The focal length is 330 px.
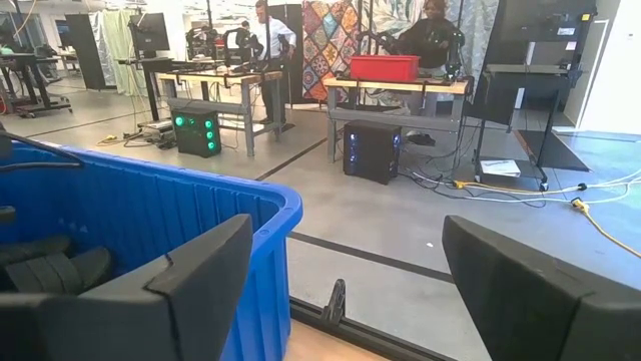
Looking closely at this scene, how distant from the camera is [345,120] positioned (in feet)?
10.297

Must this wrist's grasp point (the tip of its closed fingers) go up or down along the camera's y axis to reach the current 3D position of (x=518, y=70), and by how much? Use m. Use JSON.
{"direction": "up", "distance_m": 0.878}

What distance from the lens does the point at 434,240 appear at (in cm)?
210.5

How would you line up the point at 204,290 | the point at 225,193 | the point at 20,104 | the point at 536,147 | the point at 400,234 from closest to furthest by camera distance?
the point at 204,290, the point at 225,193, the point at 400,234, the point at 536,147, the point at 20,104

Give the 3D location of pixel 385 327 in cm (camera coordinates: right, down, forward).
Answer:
(30.1, 67.6, 147.1)

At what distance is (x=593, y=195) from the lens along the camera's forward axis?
265.5cm

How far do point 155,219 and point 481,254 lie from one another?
483 millimetres

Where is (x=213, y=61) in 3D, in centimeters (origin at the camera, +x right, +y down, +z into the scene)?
(-115.6, -128.9, 352.1)

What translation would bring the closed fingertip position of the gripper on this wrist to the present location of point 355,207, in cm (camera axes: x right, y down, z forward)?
(26.8, 19.7, 242.1)

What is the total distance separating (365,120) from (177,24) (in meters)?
2.725

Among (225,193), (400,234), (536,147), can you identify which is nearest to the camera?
(225,193)

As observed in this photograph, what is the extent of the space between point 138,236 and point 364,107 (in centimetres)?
284.3

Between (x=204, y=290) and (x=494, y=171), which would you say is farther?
(x=494, y=171)

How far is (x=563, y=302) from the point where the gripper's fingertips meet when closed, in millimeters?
61

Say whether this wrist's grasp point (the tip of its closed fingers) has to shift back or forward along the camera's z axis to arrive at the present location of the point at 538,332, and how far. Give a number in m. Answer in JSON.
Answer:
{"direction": "back", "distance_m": 0.043}

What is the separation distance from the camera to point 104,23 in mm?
4285

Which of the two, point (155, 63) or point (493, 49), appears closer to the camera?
point (493, 49)

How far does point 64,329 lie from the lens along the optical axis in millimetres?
38

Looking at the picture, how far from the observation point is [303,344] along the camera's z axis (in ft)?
1.319

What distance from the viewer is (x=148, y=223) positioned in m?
0.482

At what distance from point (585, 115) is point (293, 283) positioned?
4.735m

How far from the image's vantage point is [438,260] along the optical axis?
191.1cm

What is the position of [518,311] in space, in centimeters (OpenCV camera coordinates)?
(4.4, 2.9, 7.1)

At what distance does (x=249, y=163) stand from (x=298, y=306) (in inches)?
119.50

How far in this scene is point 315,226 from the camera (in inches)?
89.54

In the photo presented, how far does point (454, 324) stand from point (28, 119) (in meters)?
6.019

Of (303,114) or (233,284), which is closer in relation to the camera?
(233,284)
